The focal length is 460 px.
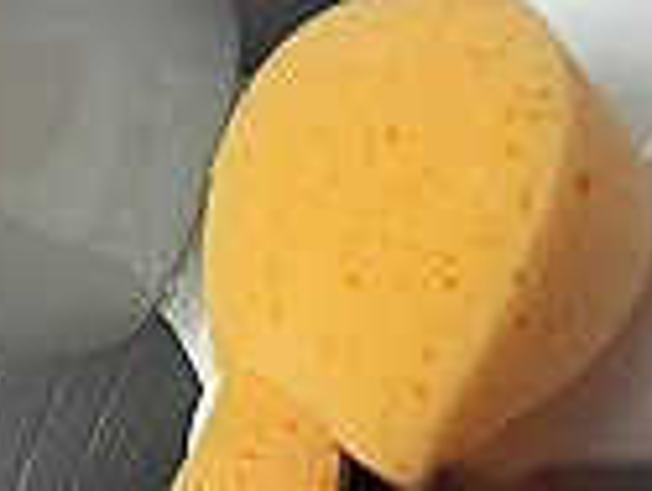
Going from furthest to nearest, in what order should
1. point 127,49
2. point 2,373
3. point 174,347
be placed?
point 174,347
point 2,373
point 127,49

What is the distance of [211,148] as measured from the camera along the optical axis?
1.133ft

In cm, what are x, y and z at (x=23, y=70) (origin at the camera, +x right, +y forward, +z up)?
(-17.5, 25.5, 10.1)

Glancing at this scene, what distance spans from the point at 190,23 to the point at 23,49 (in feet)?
0.369

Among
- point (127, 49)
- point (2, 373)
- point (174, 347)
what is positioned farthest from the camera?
point (174, 347)

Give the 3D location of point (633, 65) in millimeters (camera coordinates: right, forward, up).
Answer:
(91, 139, 54)

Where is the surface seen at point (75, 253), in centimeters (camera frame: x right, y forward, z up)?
(-17.9, 31.8, -0.6)

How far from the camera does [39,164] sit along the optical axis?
0.278 metres

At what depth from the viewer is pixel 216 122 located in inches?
13.50

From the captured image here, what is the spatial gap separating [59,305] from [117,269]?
1.95 inches

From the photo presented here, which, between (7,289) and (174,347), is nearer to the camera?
(7,289)

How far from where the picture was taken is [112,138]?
29.9cm

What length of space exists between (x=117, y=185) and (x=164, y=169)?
35 mm

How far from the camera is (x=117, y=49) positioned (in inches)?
11.30

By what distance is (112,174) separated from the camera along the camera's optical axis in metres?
0.308

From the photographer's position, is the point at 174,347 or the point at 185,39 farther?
the point at 174,347

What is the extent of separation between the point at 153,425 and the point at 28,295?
0.499 m

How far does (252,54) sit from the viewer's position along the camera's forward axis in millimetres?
504

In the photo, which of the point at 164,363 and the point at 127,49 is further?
the point at 164,363

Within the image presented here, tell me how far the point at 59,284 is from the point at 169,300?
8.9 centimetres

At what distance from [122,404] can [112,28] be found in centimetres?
56.9

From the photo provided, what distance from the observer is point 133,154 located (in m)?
0.311

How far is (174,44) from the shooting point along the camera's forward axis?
0.313 metres
